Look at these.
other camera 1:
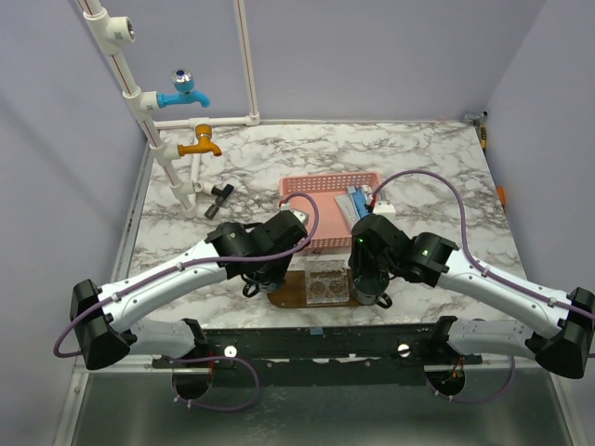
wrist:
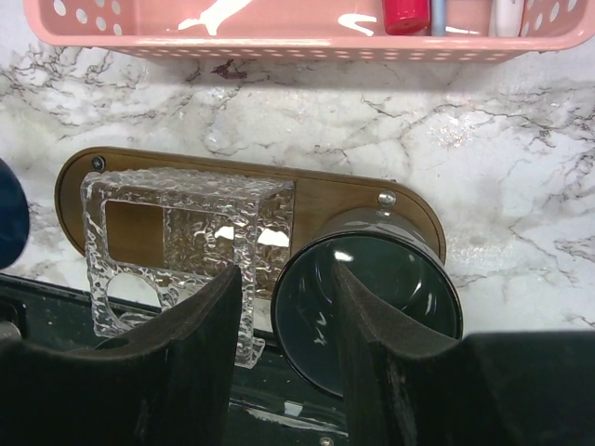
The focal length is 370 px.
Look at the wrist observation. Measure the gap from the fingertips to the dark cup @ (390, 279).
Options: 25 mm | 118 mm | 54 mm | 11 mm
118 mm
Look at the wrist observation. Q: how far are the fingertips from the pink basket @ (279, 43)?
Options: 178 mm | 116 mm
116 mm
